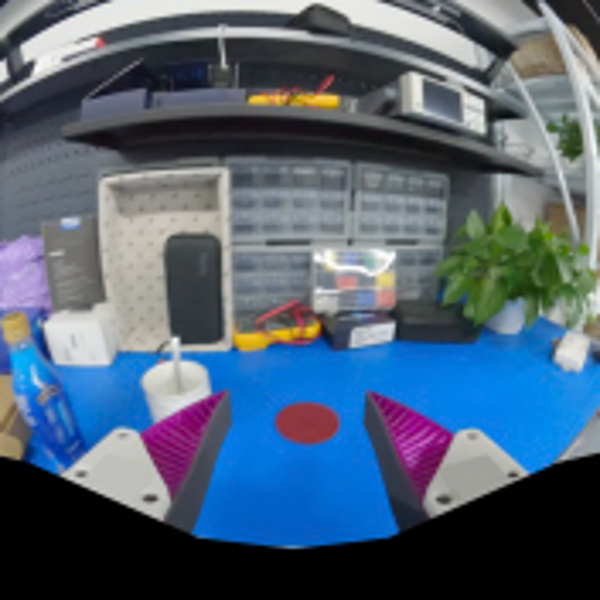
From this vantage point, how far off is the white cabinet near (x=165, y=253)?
499 mm
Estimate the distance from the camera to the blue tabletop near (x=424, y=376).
505 mm
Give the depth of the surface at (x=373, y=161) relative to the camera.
764 mm
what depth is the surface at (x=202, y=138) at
632 mm
